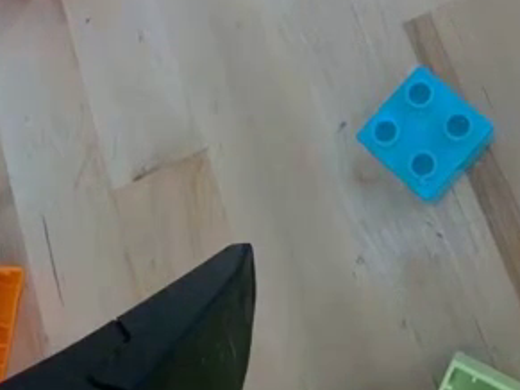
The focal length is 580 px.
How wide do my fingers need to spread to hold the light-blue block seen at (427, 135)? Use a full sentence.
The width of the light-blue block seen at (427, 135) is 34 mm.
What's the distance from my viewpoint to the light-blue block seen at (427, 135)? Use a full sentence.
In camera coordinates, the light-blue block seen at (427, 135) has a depth of 184 mm.
